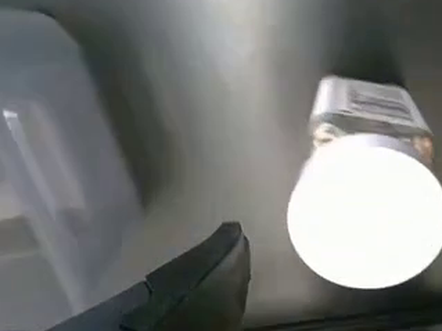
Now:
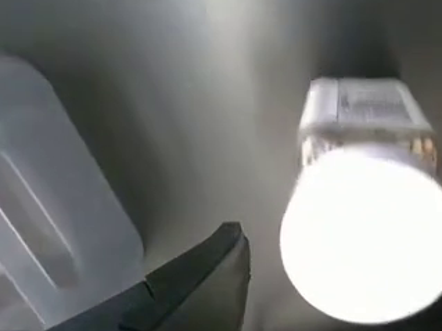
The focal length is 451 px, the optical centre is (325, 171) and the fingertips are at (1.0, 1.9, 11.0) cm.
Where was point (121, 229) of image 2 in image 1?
[126, 190]
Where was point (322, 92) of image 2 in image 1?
[332, 86]
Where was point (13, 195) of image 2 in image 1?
[43, 146]
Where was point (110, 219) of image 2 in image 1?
[117, 180]
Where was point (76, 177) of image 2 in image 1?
[92, 137]
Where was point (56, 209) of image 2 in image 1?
[71, 164]
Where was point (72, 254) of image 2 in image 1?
[83, 206]
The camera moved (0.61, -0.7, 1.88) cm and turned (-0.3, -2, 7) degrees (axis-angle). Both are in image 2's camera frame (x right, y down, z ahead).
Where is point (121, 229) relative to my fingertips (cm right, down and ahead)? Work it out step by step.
In image 1: (126, 190)
Lens distortion: small
With the camera's turn undone = (126, 190) rotated by (0.3, 2, -7) degrees = (148, 210)
Shift in x = 148 - 121 = 27 px
Pixels from centre = 148 - 325 = -177 px
Depth = (focal length × move right - pixels from centre × move ahead) / shift = (451 × 0.61 - (-177) × 1.88) / 27 = (275.11 - (-332.76)) / 27 = 607.87 / 27 = 22.5 cm
Right of the camera = (x - centre x) × depth / focal length = (121 - 325) × 22.5 / 451 = -10.2 cm
Down from the camera = (y - centre y) × depth / focal length = (229 - 171) × 22.5 / 451 = 2.9 cm
Offset = (right, down, depth) - fingertips = (-10.2, 2.9, 22.5) - (1.0, 1.9, 11.0) = (-11.2, 1.0, 11.5) cm
Between the fingers? no
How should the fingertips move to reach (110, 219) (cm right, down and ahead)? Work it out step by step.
In image 1: (117, 180)
Lens distortion: small
With the camera's turn undone = (117, 180) rotated by (0.3, 2, -7) degrees = (138, 201)
Shift in x = 138 - 110 = 28 px
Pixels from centre = 138 - 325 = -187 px
Depth = (focal length × move right - pixels from centre × move ahead) / shift = (451 × 0.61 - (-187) × 1.88) / 28 = (275.11 - (-351.56)) / 28 = 626.67 / 28 = 22.4 cm
Right of the camera = (x - centre x) × depth / focal length = (110 - 325) × 22.4 / 451 = -10.7 cm
Down from the camera = (y - centre y) × depth / focal length = (219 - 171) × 22.4 / 451 = 2.4 cm
Offset = (right, down, depth) - fingertips = (-10.7, 2.4, 22.4) - (1.0, 1.9, 11.0) = (-11.7, 0.5, 11.4) cm
Between the fingers? no
